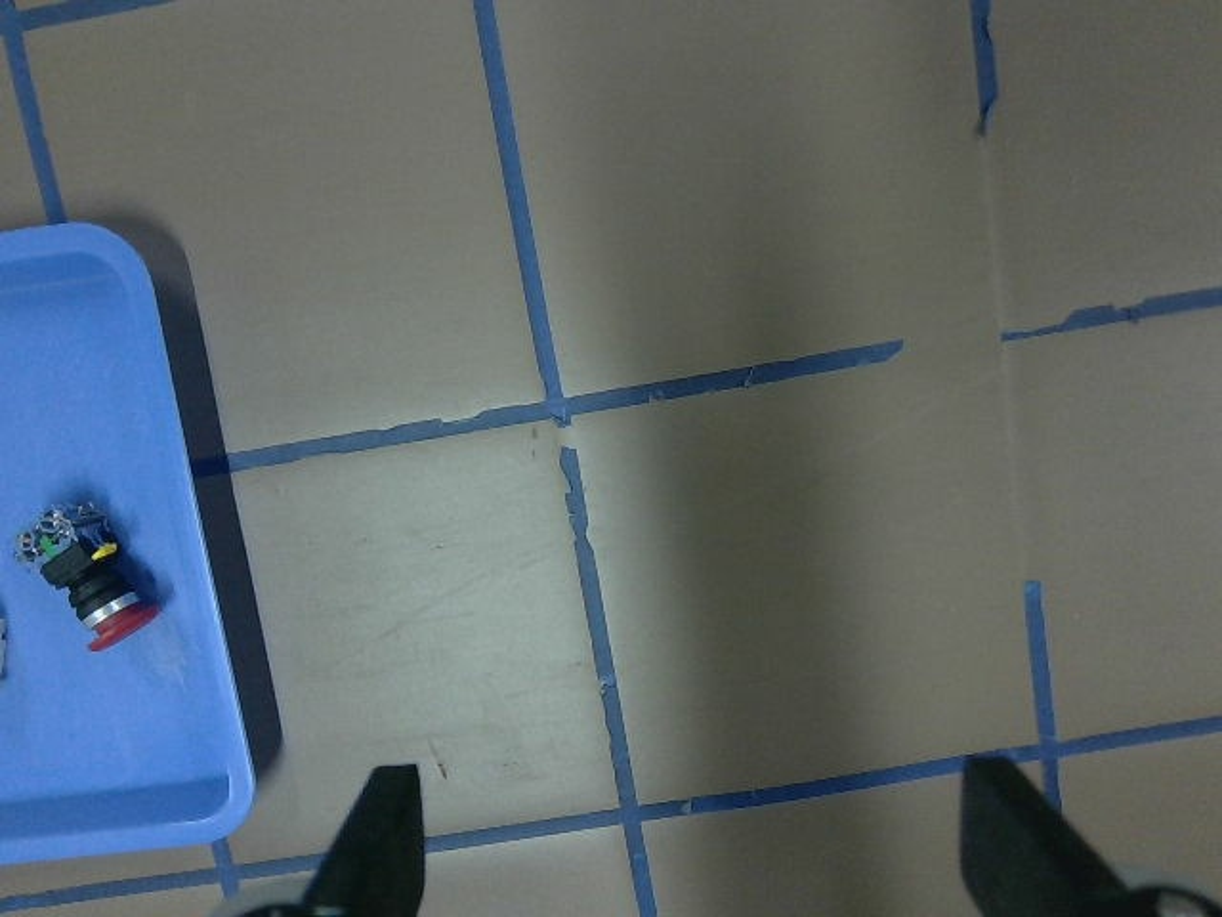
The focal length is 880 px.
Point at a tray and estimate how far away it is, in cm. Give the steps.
Pixel: (115, 344)
Edge pixels: (126, 245), (126, 849)
Apparent size = 849 − 245 = 604 px
True size ≈ 32.7 cm
Depth = focal length × true size ÷ apparent size = 880 × 32.7 ÷ 604 = 47.6 cm
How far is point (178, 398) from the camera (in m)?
0.476
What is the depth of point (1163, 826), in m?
0.512
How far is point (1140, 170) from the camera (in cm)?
45.3
